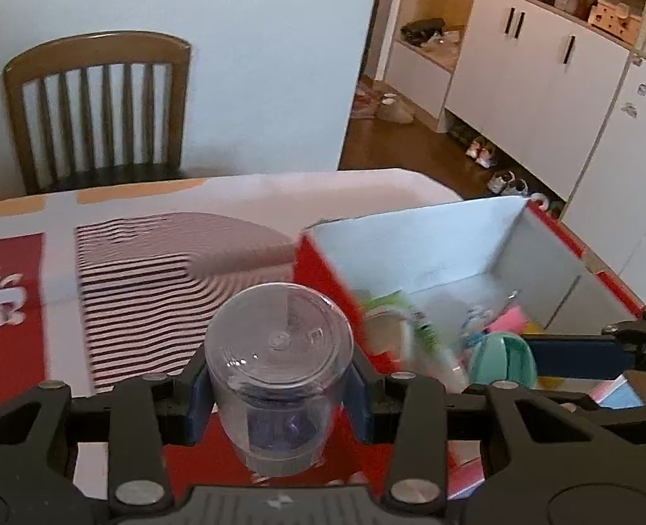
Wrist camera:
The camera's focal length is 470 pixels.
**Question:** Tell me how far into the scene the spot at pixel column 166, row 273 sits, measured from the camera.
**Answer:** Its depth is about 417 millimeters.

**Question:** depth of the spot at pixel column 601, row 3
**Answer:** It's about 1670 millimeters away.

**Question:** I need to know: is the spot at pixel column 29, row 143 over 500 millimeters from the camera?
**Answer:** Yes.

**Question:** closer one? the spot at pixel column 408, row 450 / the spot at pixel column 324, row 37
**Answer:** Going with the spot at pixel column 408, row 450.

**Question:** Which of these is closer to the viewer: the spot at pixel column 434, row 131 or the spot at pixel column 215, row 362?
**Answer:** That's the spot at pixel column 215, row 362.

